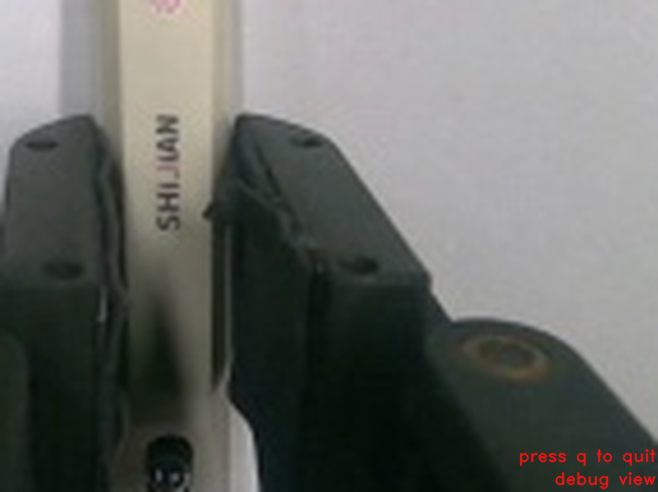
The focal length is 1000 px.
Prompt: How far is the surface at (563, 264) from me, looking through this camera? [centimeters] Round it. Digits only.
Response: 12

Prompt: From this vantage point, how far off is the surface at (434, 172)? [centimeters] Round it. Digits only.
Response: 12

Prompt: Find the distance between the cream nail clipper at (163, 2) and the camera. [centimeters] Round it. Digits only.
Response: 9

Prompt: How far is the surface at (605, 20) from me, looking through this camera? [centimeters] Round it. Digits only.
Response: 12

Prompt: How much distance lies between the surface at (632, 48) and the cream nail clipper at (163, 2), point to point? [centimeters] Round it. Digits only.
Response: 6

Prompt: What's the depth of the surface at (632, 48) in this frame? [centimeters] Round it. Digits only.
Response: 12

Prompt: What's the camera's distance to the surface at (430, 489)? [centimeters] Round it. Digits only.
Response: 7

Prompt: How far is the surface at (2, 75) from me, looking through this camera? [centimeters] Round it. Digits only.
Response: 10

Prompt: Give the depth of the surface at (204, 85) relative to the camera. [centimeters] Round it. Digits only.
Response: 9

